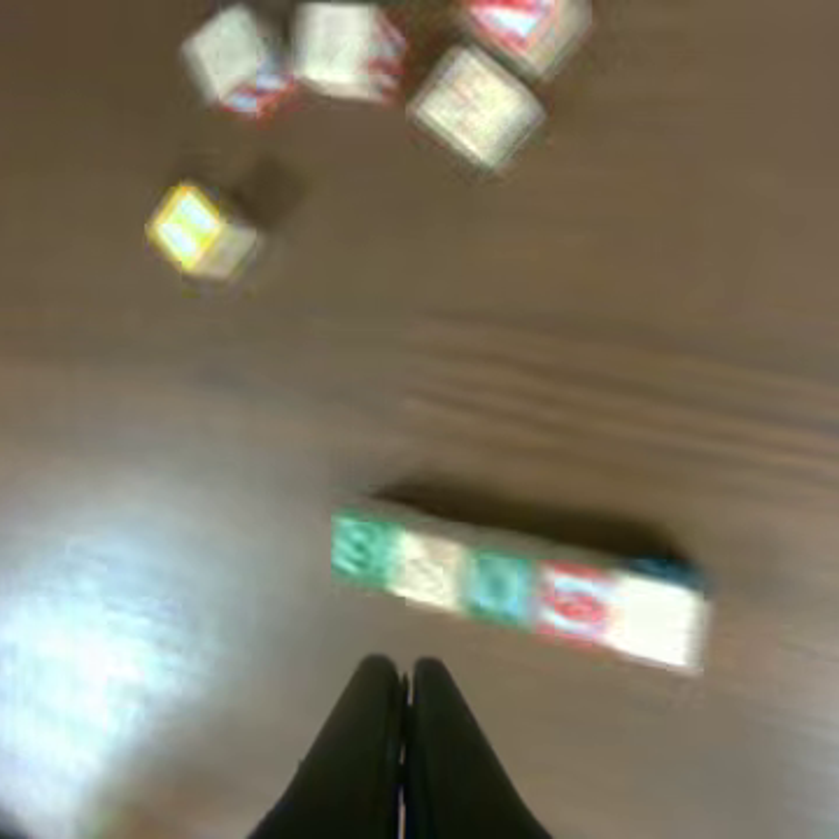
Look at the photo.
Prompt: In a NumPy image array indexed as img[row, col] with row 0 at the top, is the row index of the yellow-faced cube at x=201, y=234 larger than that of the red-and-white cube at x=231, y=54?
Response: yes

Prompt: Suppose the yellow-faced cube at x=201, y=234 gets bumped leftward in the photo. Does that move it toward the centre?
Response: no

Prompt: If I push the red-and-white cube at x=231, y=54 from its right side, will it move toward the centre or away from the centre of the photo?
Response: away from the centre

Prompt: Starting from the centre of the picture, which direction leads toward the red-and-white cube at x=231, y=54, right or left?
Response: left

Prompt: Turning the camera which way, left or right, would succeed in moving the yellow-faced cube at x=201, y=234 toward the centre of the frame?
Response: left

